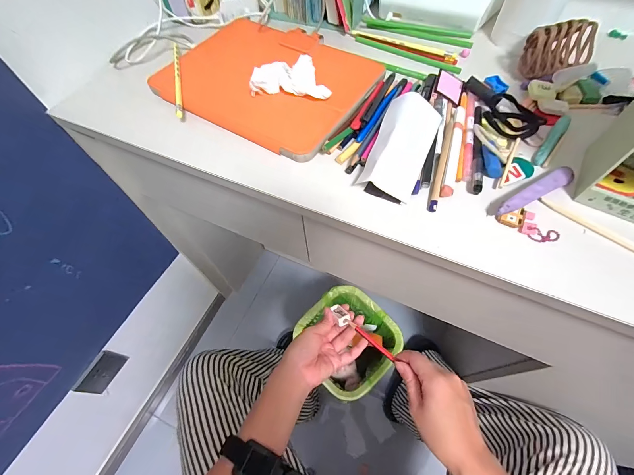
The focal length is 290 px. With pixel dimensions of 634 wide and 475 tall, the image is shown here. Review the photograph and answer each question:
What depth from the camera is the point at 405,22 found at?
0.48 metres

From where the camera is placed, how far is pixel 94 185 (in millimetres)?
500

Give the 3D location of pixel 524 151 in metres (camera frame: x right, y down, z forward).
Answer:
(0.240, -0.099, 0.340)

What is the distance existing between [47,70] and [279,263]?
2.581 feet

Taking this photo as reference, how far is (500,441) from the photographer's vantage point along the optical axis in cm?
51.2

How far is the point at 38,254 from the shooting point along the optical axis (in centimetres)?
46.5

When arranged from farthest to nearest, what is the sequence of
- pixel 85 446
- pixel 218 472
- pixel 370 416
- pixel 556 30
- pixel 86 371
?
1. pixel 370 416
2. pixel 85 446
3. pixel 86 371
4. pixel 556 30
5. pixel 218 472

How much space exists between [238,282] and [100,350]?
469 millimetres

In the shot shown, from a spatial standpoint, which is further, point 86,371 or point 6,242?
point 86,371

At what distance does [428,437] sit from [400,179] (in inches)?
10.62

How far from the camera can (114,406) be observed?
2.417 feet

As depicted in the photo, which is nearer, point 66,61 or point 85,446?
point 66,61

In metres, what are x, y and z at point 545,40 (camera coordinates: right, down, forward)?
(0.278, -0.240, 0.357)

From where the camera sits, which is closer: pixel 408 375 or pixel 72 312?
pixel 408 375

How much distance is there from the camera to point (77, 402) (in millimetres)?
632

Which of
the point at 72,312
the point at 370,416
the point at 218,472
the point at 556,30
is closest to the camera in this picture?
the point at 218,472

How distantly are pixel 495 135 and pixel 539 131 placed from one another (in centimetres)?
5.6

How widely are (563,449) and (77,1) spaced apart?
3.180 feet

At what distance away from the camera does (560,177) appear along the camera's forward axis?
0.30 metres

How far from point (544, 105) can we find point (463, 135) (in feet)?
0.39

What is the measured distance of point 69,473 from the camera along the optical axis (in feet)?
2.23

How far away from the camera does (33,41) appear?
38.3cm

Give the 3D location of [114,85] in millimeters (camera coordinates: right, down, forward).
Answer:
(-315, -236, 456)
